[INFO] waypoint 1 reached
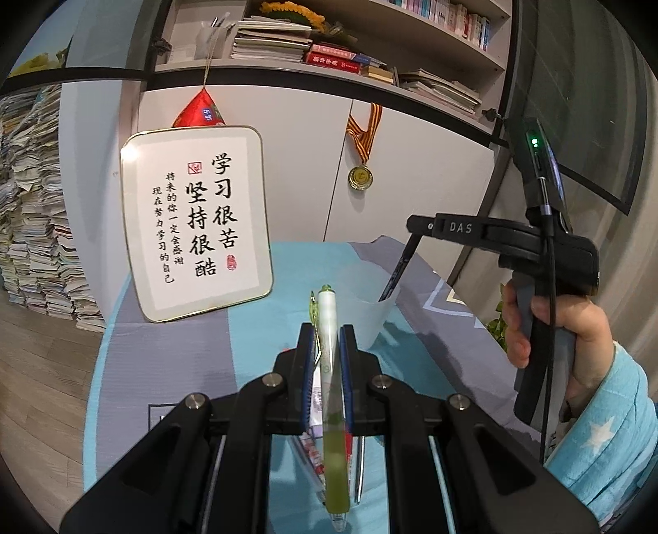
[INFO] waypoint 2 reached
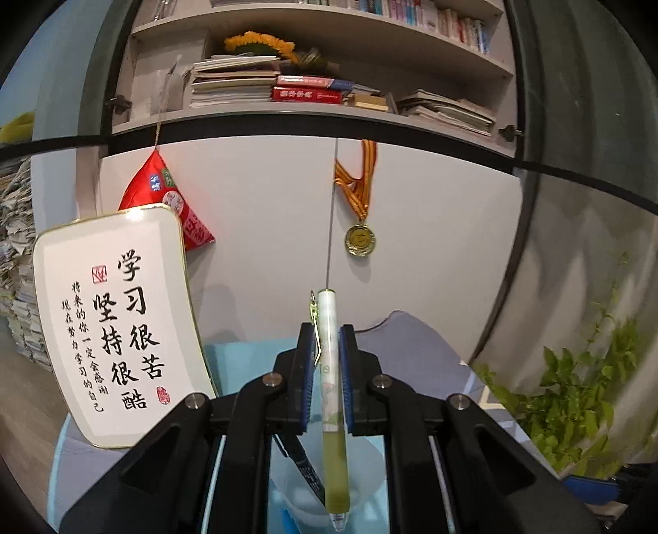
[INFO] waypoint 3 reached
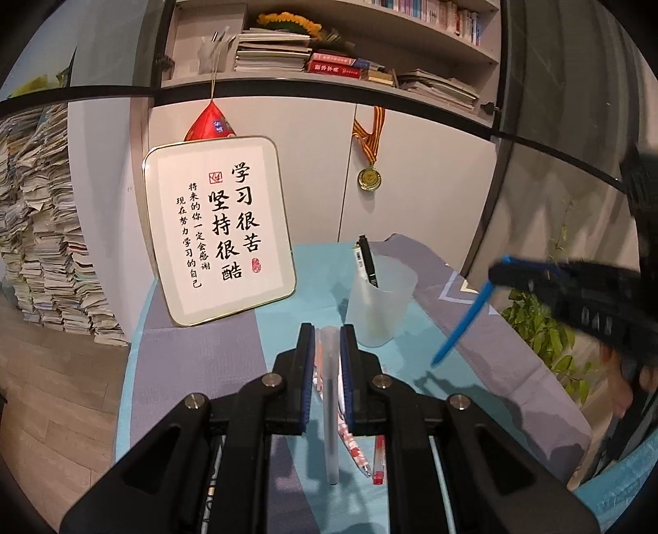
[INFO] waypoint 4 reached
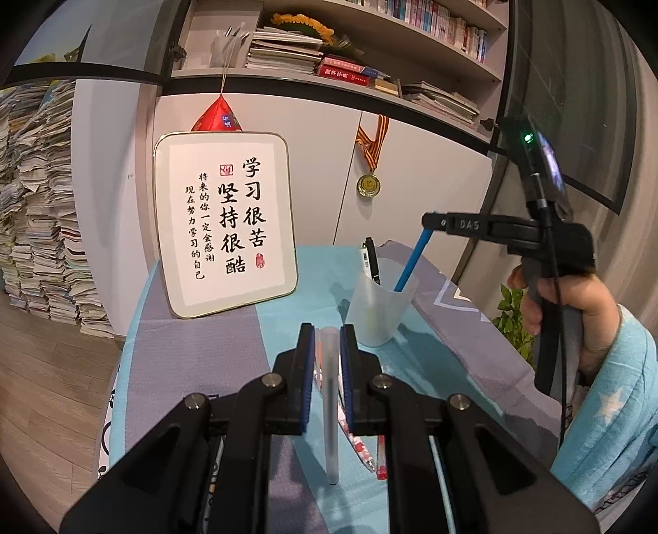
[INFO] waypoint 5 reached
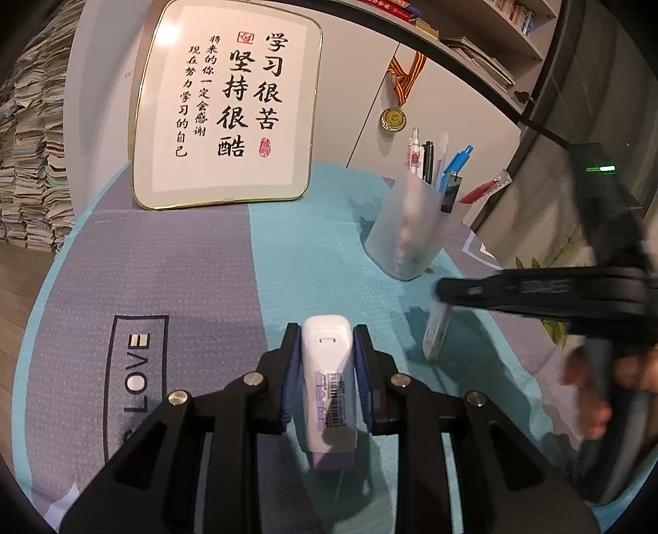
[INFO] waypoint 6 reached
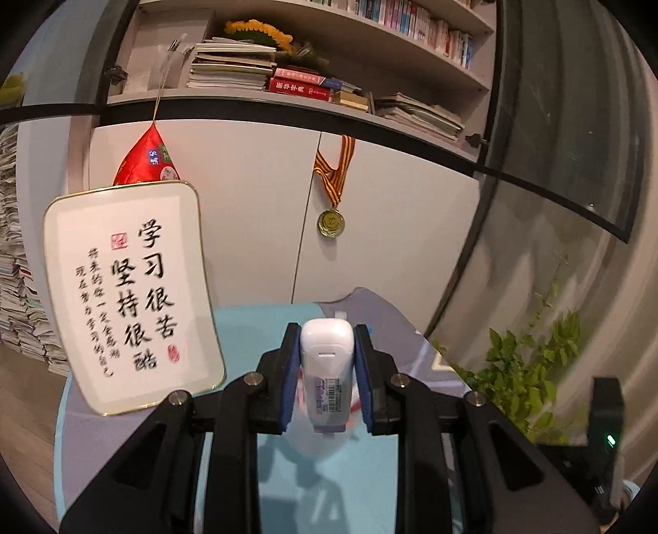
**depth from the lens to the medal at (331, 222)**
About 0.559 m.

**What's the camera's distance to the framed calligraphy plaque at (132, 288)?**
About 0.198 m.

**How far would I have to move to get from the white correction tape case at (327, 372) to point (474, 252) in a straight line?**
About 0.858 m.

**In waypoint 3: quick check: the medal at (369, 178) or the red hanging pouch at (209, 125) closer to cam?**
The red hanging pouch.

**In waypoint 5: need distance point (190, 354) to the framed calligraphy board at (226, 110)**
About 0.215 m.

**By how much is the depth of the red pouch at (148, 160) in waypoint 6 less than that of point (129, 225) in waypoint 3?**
0.167 m.

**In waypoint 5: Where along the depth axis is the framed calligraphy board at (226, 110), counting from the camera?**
About 0.194 m.

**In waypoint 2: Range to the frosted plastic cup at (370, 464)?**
About 0.196 m.

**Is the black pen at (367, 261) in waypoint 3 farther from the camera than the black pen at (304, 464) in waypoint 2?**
Yes.

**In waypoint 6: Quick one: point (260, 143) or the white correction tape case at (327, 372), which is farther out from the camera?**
Point (260, 143).

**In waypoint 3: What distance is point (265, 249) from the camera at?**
About 0.344 m.

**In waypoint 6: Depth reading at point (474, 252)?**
About 0.790 m.

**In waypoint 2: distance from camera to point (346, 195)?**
About 0.450 m.

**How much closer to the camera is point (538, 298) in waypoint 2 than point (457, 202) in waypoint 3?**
0.174 m.

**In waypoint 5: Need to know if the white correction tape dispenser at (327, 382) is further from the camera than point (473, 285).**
No.

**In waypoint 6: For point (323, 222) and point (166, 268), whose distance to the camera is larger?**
Point (323, 222).

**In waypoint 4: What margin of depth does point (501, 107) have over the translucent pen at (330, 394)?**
About 0.464 m.

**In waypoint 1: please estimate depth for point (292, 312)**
About 0.340 m.

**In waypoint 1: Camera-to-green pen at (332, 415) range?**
About 0.100 m.

